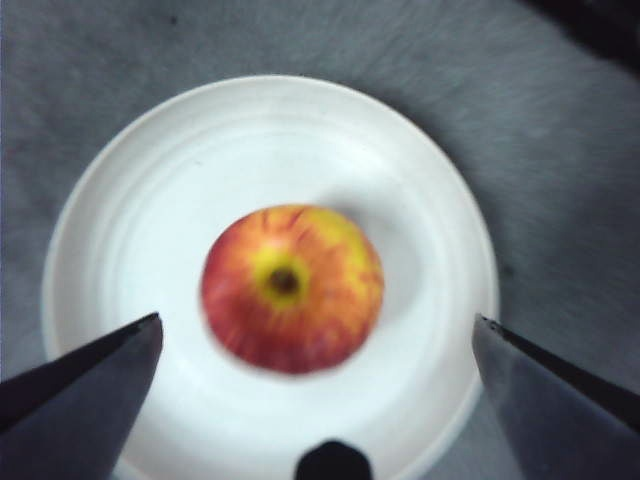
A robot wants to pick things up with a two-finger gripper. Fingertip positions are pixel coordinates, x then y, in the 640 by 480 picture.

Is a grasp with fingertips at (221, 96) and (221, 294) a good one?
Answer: No

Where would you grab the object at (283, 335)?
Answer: [[291, 186], [303, 394]]

